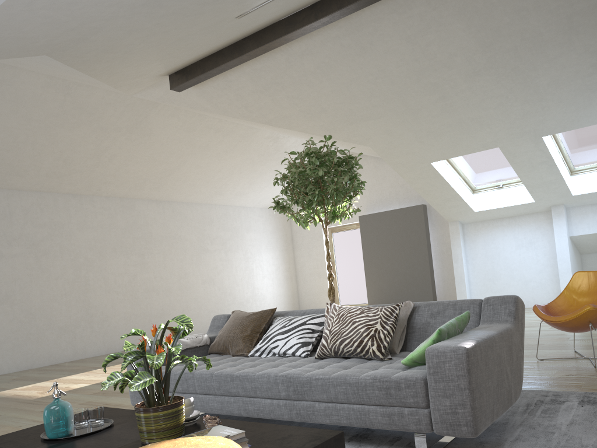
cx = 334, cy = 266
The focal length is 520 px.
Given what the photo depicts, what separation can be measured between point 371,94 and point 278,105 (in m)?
1.30

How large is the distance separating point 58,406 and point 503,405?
80.4 inches

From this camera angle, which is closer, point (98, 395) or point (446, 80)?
point (98, 395)

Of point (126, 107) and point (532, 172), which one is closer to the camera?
point (126, 107)

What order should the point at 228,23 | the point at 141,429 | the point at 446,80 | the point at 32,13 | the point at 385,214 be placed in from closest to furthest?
the point at 141,429 → the point at 32,13 → the point at 228,23 → the point at 446,80 → the point at 385,214

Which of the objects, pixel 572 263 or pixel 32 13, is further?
pixel 572 263

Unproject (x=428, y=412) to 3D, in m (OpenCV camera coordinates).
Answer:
(0.43, 0.66, 2.35)

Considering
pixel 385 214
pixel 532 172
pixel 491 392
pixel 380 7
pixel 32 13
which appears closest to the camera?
pixel 491 392

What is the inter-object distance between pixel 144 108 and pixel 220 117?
3.73ft

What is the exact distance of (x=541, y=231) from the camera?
9045 millimetres

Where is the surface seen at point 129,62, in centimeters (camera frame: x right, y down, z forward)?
(-199, -199, 503)

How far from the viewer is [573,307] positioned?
4546 mm

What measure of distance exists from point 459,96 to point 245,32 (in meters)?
2.66

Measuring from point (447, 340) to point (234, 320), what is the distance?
6.38 feet

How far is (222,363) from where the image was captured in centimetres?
346

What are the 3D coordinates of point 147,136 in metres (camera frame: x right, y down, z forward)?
(-2.94, -2.04, 8.13)

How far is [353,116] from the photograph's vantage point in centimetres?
701

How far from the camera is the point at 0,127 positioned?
21.9 ft

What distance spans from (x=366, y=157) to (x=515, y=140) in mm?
5244

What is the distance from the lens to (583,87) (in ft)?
19.6

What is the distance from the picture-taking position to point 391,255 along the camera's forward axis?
1137 cm

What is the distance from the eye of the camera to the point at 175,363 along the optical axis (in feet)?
7.30

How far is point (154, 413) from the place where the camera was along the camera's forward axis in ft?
6.52
